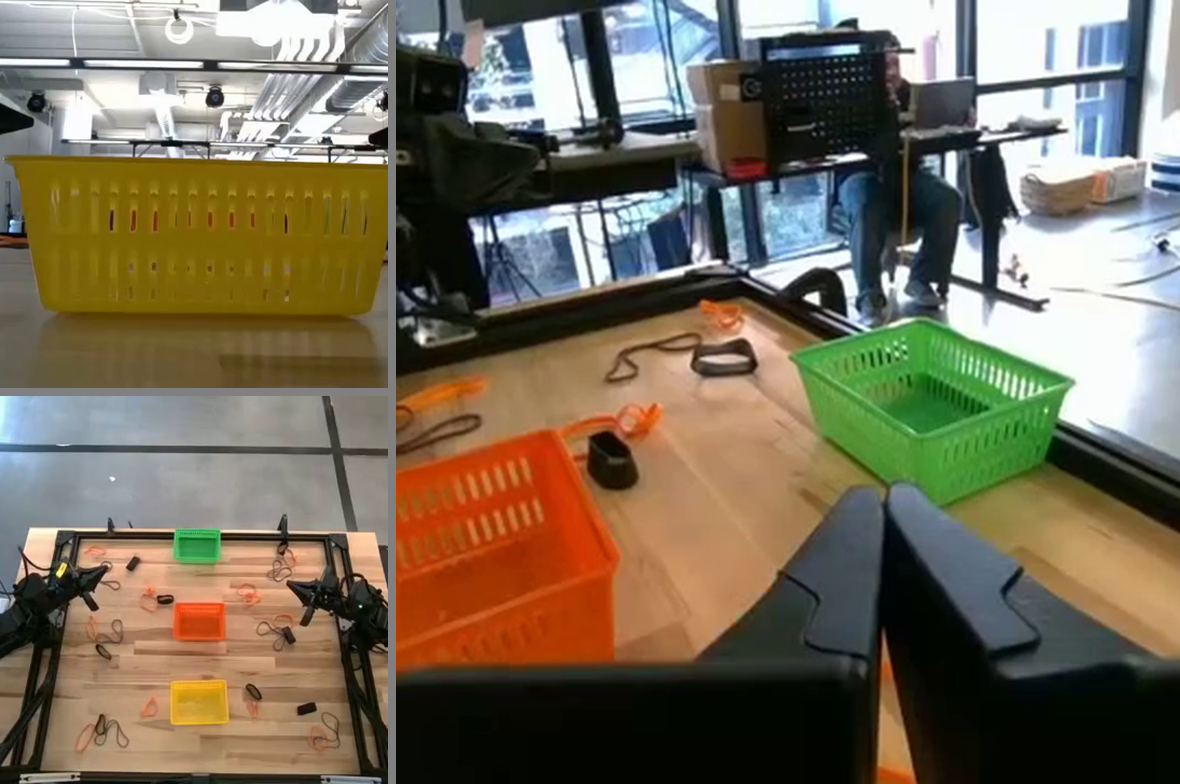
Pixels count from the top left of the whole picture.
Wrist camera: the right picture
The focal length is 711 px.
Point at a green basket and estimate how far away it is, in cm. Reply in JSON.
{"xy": [936, 405], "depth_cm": 49.8}
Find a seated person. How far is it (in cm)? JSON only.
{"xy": [893, 186], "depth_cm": 293.8}
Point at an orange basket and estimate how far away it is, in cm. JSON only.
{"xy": [458, 545], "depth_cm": 38.2}
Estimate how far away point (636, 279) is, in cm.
82.7
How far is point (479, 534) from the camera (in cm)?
38.6
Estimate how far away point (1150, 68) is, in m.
4.500
